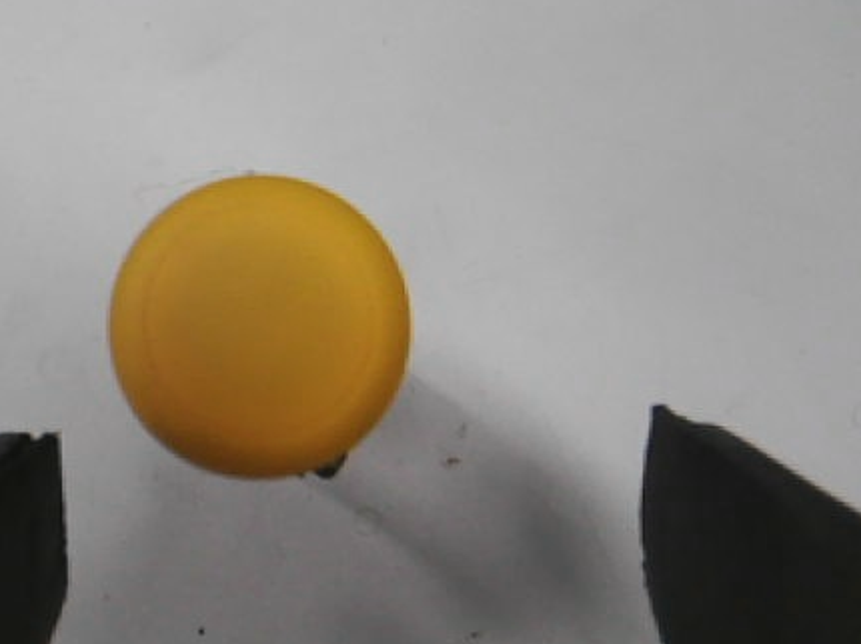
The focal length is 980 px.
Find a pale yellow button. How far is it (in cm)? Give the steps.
Location: (259, 309)
Opposite edges: (260, 177), (260, 477)
Size in pixels = 477 - 177 = 300 px
Real size ≈ 3.8 cm
Distance = focal length · real size / size in pixels = 980 · 3.8 / 300 = 12.4 cm
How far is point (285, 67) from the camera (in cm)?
20.9
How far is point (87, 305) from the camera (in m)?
0.20
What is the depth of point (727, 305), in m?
0.21
